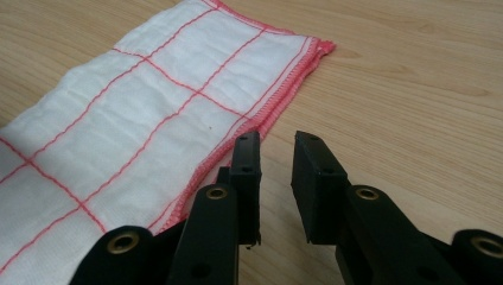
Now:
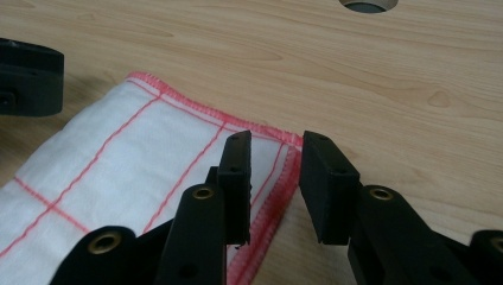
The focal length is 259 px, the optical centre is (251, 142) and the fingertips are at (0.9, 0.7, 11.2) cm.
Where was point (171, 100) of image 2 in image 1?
[225, 12]
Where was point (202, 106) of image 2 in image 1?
[247, 18]
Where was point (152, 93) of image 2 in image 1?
[211, 5]
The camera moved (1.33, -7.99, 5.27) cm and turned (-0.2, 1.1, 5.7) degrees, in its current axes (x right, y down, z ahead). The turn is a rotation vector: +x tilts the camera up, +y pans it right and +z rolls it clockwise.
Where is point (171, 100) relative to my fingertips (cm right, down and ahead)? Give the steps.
Match in image 1: (225, 12)
Lens distortion: small
Corrected for the turn = (225, 12) rotated by (0.2, -1.1, -5.7) degrees = (207, 14)
Parallax in y = 14 - 100 = -86 px
Pixels from centre = 14 - 142 = -128 px
Depth = (focal length * move down - pixels from centre * move ahead) / parallax = (259 * (-7.99) - (-128) * 5.27) / (-86) = (-2069.41 - (-674.56)) / (-86) = -1394.85 / (-86) = 16.2 cm
Right of the camera = (x - centre x) * depth / focal length = (171 - 251) * 16.2 / 259 = -5.0 cm
Down from the camera = (y - centre y) * depth / focal length = (100 - 142) * 16.2 / 259 = -2.6 cm
From the fingertips = (right, down, depth) - fingertips = (-5.0, -2.6, 16.2) - (0.9, 0.7, 11.2) = (-5.9, -3.3, 5.0) cm
Between the fingers? no
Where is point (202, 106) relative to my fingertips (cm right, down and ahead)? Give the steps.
Match in image 1: (247, 18)
Lens distortion: small
Corrected for the turn = (247, 18) rotated by (0.2, -1.1, -5.7) degrees = (230, 18)
Parallax in y = 18 - 106 = -88 px
Pixels from centre = 18 - 142 = -124 px
Depth = (focal length * move down - pixels from centre * move ahead) / parallax = (259 * (-7.99) - (-124) * 5.27) / (-88) = (-2069.41 - (-653.48)) / (-88) = -1415.93 / (-88) = 16.1 cm
Right of the camera = (x - centre x) * depth / focal length = (202 - 251) * 16.1 / 259 = -3.0 cm
Down from the camera = (y - centre y) * depth / focal length = (106 - 142) * 16.1 / 259 = -2.2 cm
From the fingertips = (right, down, depth) - fingertips = (-3.0, -2.2, 16.1) - (0.9, 0.7, 11.2) = (-3.9, -2.9, 4.9) cm
Between the fingers? no
